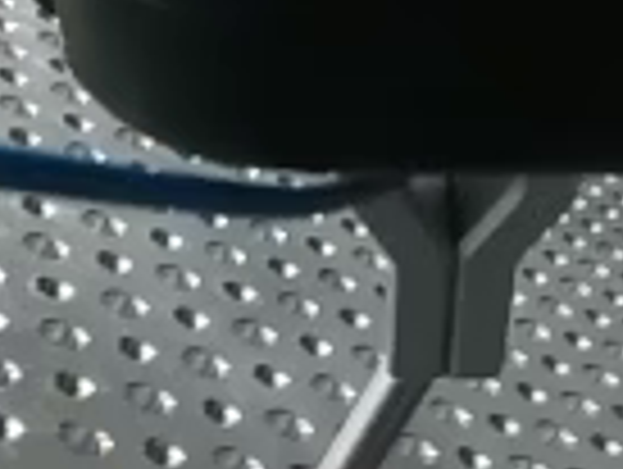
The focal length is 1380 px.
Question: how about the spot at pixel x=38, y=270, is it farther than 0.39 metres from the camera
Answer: nope

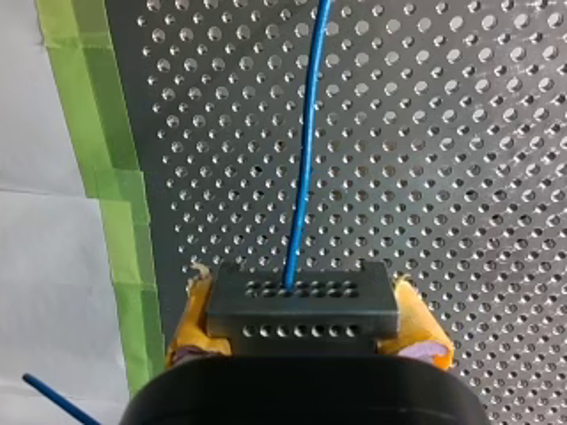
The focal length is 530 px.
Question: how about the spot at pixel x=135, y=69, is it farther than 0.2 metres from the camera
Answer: yep

